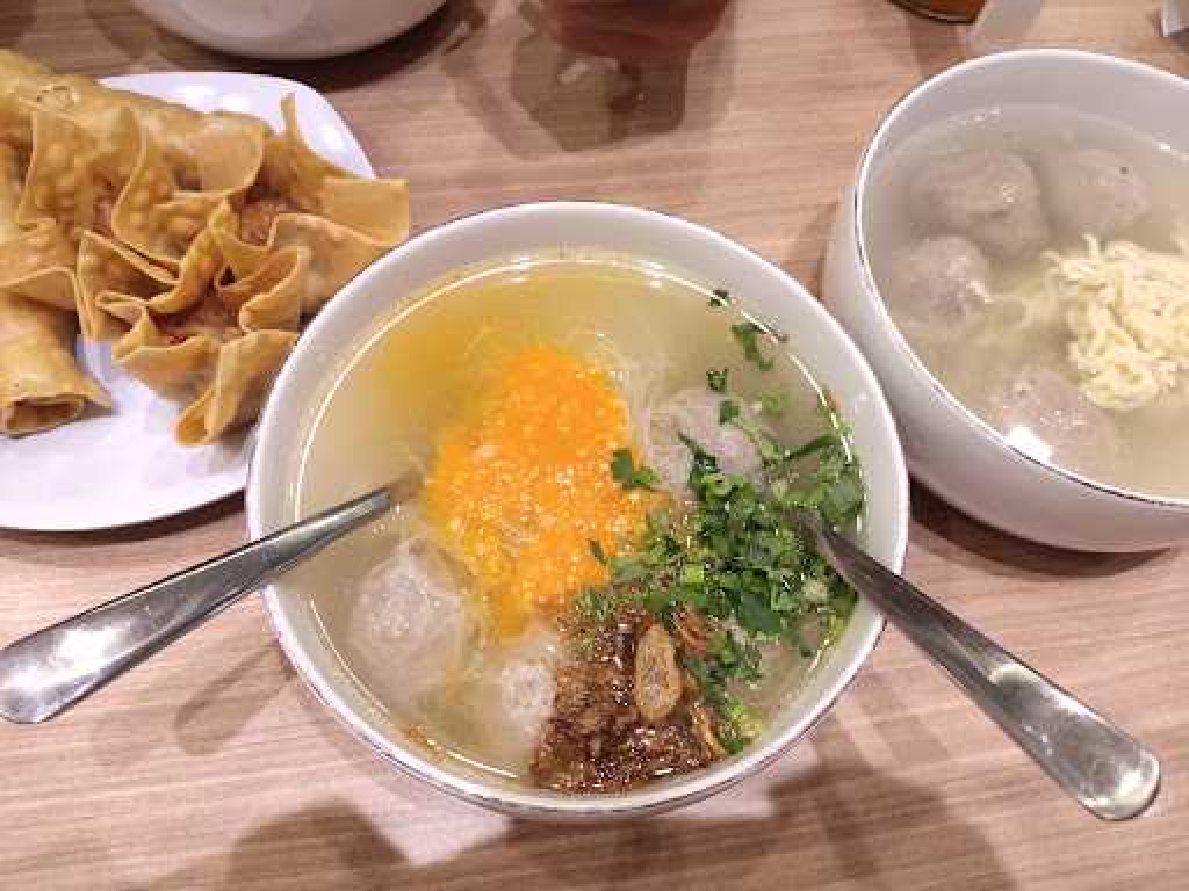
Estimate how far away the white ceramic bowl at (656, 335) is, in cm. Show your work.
Edge pixels: (245, 508), (911, 508)
Actual size across the line of sight ≈ 19.1 cm
Size in the image = 911 - 245 = 666 px
Focal length ≈ 980 px
Distance = focal length * actual size / size in the image = 980 * 19.1 / 666 = 28.1 cm
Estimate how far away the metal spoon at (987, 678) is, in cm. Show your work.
Edge pixels: (803, 528), (1158, 794)
Actual size across the line of sight ≈ 9.3 cm
Size in the image = sqrt((1158 - 803)^2 + (794 - 528)^2) = 444 px
Distance = focal length * actual size / size in the image = 980 * 9.3 / 444 = 20.5 cm
